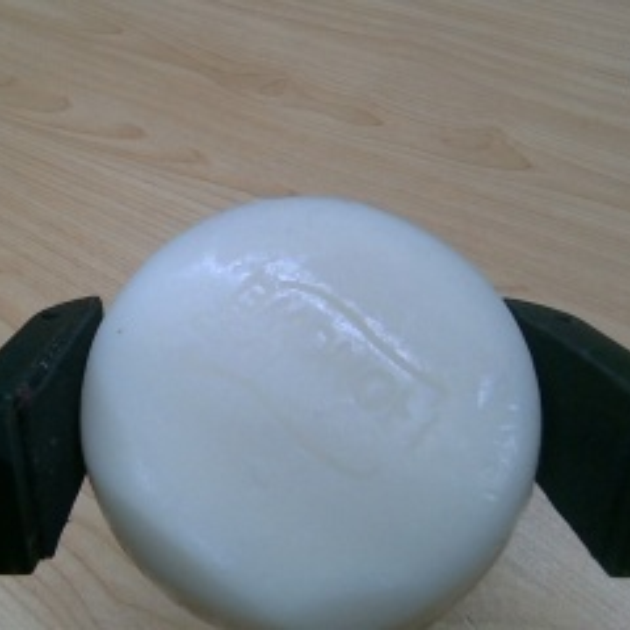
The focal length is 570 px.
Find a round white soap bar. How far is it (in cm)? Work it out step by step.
Position in the image: (311, 392)
Edges: (82, 413), (536, 413)
Size in the image = 536 - 82 = 454 px
Real size ~ 6.2 cm
Depth = focal length * real size / size in the image = 570 * 6.2 / 454 = 7.8 cm
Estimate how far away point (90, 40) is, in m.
0.321
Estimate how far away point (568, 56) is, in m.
0.277
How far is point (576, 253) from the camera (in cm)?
21.6
